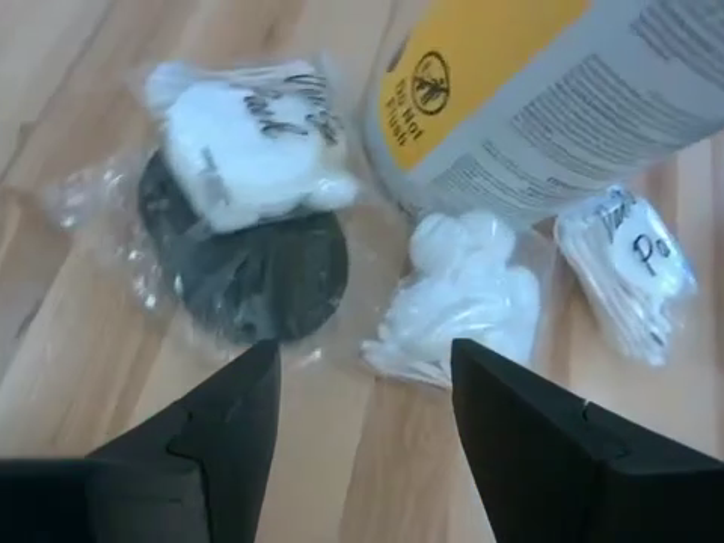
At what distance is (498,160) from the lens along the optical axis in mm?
187

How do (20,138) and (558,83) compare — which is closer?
(558,83)

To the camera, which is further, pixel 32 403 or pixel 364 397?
pixel 364 397

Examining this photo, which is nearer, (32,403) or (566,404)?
(566,404)

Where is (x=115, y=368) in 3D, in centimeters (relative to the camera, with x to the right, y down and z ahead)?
(-8.9, 3.5, 17.0)

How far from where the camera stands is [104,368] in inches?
6.63

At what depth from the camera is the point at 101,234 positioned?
0.590 ft

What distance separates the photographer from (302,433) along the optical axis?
191 mm

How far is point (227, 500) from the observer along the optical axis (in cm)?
6.4

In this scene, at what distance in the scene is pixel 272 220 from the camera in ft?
0.61

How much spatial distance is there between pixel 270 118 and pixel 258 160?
0.02 meters

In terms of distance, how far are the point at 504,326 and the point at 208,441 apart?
0.17 meters

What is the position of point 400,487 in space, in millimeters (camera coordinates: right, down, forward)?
(15, 89, 201)

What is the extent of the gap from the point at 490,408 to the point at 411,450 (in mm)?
131

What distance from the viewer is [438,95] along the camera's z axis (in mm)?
189

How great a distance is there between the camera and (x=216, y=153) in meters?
0.17

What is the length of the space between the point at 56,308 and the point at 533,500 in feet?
0.54

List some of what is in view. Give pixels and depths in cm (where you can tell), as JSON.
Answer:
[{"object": "white packet", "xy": [245, 136], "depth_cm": 17.9}, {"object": "white cotton bag", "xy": [462, 294], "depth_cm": 19.7}, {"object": "clear wrapper", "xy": [245, 270]}]
